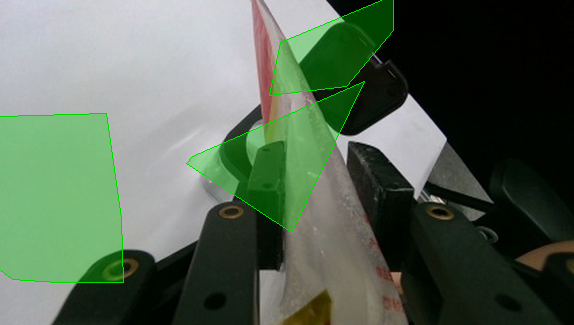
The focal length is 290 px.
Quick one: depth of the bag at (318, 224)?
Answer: 3.0 in
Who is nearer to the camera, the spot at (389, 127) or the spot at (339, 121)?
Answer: The spot at (339, 121)
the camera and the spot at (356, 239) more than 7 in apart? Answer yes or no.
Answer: No
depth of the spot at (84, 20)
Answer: 10.7 in
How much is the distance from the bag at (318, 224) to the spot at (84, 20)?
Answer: 12.4 in
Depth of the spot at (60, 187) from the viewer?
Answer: 8.8 in
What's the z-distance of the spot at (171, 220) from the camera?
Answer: 10.0 in
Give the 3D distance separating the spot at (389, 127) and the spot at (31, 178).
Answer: 15.5 in
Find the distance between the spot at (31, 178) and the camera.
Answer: 8.5 in
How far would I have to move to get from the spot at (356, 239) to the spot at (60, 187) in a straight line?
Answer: 9.6 in
